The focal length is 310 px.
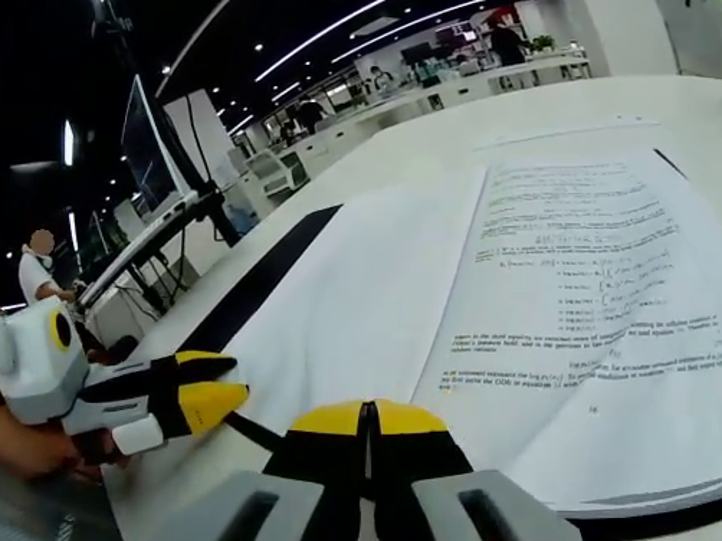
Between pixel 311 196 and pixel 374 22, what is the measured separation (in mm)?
6134

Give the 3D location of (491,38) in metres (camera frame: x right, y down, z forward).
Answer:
(1.815, -3.258, 3.034)

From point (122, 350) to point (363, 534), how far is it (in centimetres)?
167.5

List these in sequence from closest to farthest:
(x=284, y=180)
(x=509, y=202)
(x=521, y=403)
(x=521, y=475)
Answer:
1. (x=521, y=475)
2. (x=521, y=403)
3. (x=509, y=202)
4. (x=284, y=180)

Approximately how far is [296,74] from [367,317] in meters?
6.34

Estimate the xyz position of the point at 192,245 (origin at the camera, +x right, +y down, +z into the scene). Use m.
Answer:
(-1.113, -0.168, 1.779)

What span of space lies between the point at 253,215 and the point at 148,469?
3980 millimetres

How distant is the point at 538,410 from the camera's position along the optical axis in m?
0.09

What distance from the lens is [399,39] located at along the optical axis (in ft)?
16.07

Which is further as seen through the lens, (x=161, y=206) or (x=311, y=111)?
(x=311, y=111)

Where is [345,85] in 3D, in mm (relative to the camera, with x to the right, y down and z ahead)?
(-296, -3609, 5144)

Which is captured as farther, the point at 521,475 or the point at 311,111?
the point at 311,111

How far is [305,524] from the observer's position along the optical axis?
4.3cm

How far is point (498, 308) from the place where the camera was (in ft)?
0.44

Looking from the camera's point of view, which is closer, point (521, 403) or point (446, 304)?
point (521, 403)

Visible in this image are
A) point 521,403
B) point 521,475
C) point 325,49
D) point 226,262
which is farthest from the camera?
point 325,49

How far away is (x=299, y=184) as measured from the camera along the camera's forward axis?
3.13 meters

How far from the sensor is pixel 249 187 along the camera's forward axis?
3.36 meters

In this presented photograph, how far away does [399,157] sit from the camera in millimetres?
539

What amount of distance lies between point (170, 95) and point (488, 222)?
17.084 ft

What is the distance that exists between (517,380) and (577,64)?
2452 millimetres

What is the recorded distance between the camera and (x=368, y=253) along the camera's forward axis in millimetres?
252

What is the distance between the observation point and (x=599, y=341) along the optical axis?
0.09m
